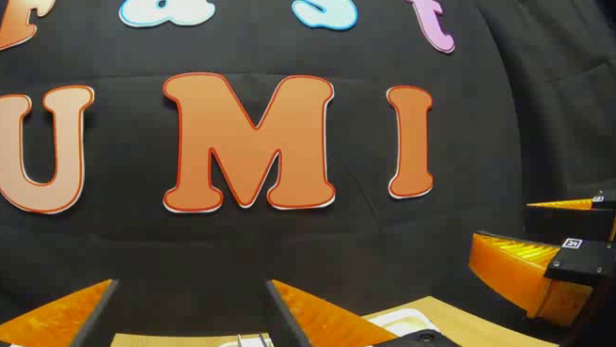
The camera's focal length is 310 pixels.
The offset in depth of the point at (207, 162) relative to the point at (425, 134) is -18.3 cm.
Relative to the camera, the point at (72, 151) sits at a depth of 48.4 cm.
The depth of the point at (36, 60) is 44.0 cm.
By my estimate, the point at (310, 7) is 68.3 cm from the camera.
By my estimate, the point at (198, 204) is 57.7 cm from the camera.
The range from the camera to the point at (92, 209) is 50.6 cm.
